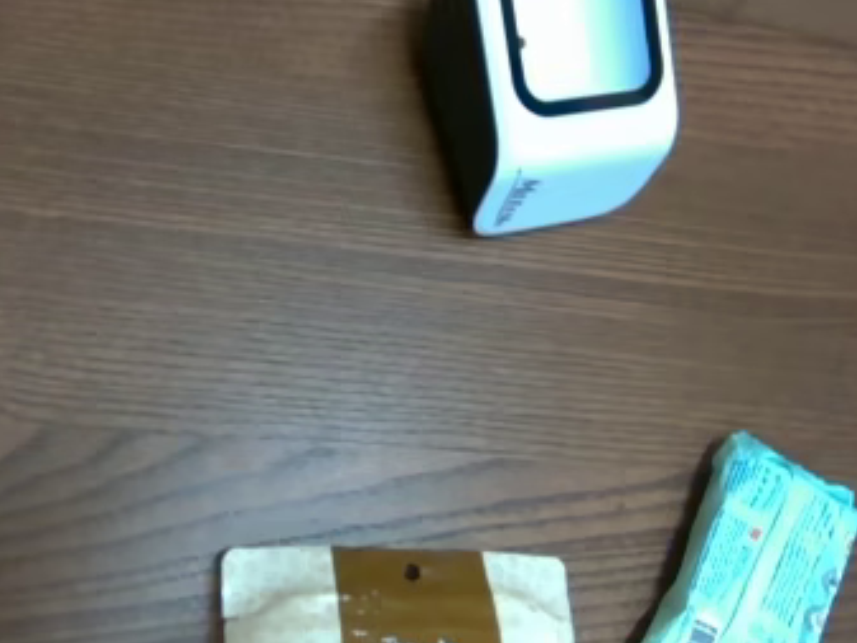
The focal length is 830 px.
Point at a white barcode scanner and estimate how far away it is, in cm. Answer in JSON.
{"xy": [548, 57], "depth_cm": 33.1}
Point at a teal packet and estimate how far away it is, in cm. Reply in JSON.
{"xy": [733, 639], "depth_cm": 35.9}
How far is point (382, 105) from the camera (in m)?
0.39
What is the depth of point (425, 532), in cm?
35.9
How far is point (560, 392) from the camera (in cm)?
38.7
